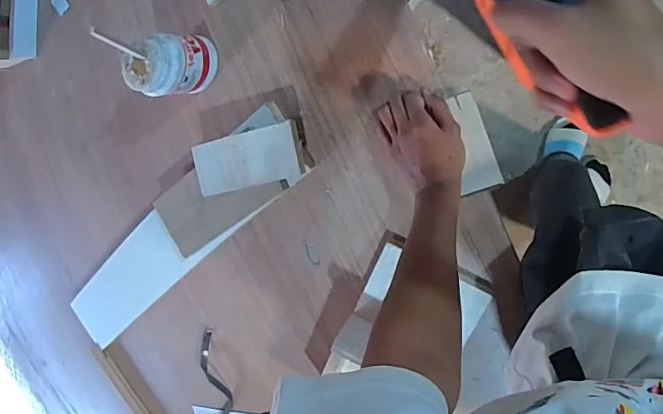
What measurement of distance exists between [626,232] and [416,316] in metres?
0.252

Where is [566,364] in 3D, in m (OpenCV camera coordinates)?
(0.200, 0.141, 0.400)

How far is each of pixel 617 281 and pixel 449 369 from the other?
207mm

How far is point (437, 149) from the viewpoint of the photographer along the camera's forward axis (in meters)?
0.565

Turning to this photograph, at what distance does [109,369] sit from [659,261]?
97.1 cm

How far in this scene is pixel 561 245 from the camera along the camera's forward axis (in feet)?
1.655

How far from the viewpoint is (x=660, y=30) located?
0.585ft

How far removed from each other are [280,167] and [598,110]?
0.479 m

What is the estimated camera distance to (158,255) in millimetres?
790

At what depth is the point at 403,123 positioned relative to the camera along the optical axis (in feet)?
1.871

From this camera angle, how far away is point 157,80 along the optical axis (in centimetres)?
59.9

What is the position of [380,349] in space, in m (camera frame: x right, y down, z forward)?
(0.034, 0.110, 0.386)

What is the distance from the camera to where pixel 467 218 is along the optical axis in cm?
63.6

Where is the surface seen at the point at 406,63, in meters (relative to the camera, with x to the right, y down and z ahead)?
(0.088, -0.177, 0.612)

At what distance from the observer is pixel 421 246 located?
0.489 m

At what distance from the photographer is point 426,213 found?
1.748ft

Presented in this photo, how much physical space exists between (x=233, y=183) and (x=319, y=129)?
13.5 centimetres
